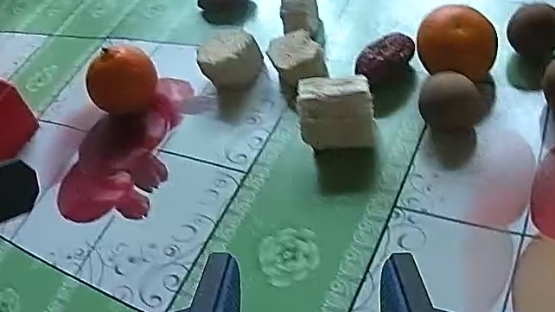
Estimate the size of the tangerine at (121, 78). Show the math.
Real size ~ 3.2 cm
Edge pixels: (121, 45), (121, 114)
Size in pixels = 114 - 45 = 69 px
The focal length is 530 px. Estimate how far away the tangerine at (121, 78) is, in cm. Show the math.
Distance from the camera = focal length * real size / size in pixels = 530 * 3.2 / 69 = 24.6 cm
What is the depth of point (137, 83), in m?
0.239
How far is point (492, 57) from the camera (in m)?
0.202
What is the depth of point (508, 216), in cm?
17.2
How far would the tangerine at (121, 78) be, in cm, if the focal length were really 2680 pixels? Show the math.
Distance from the camera = focal length * real size / size in pixels = 2680 * 3.2 / 69 = 124.3 cm
